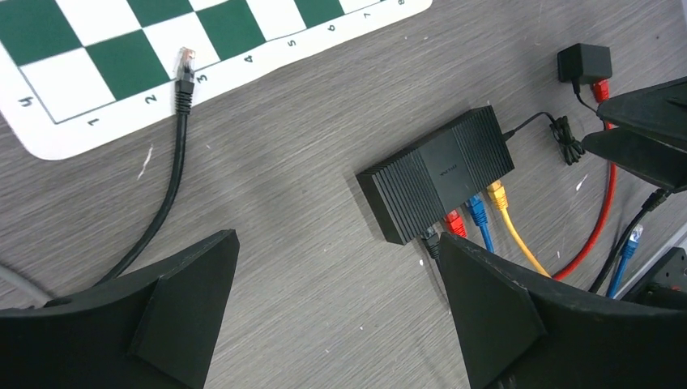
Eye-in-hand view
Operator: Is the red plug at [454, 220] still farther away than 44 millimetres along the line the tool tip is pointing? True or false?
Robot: true
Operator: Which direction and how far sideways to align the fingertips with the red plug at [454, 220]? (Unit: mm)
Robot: right: 104
